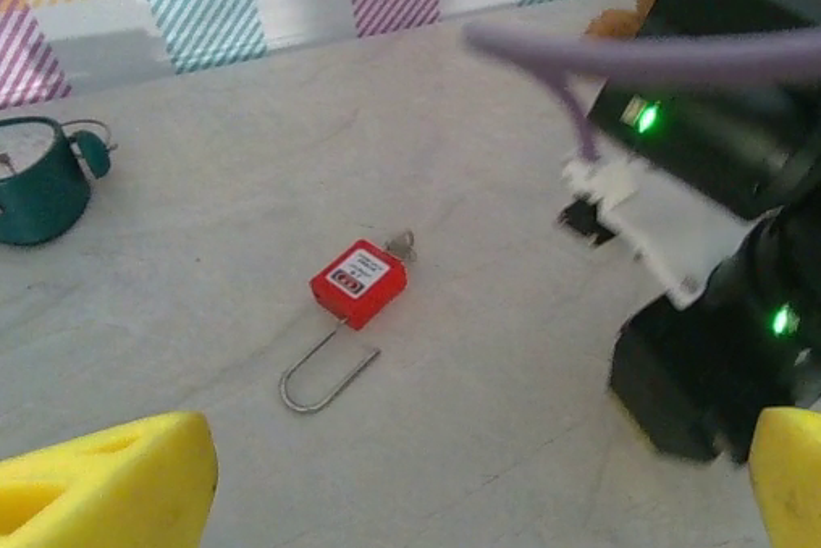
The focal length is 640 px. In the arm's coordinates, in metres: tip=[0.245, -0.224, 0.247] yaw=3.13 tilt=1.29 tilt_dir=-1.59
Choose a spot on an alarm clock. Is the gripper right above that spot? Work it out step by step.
Alarm clock: at (26, 175)
Where the gripper would land: below the image
Gap right in the image ≈ -0.285 m
Gap up in the image ≈ 0.272 m
Image right, in the arm's axes = (cos(yaw), sin(yaw)) = (cos(3.13), sin(3.13)) = (-1.000, 0.012)
Image up, in the arm's axes = (-sin(yaw), cos(yaw)) = (-0.012, -1.000)
Move = gap right × image right + gap up × image up = -0.285 × (-1.000, 0.012) + 0.272 × (-0.012, -1.000) = (0.282, -0.275) m
Target = tip + move = (0.245, -0.224) + (0.282, -0.275) = (0.527, -0.499) m
Length of the move = √(0.282² + (-0.275)²) = 0.394 m
Lined up (within 0.02 m)? 0.394 ≥ 0.02, so no
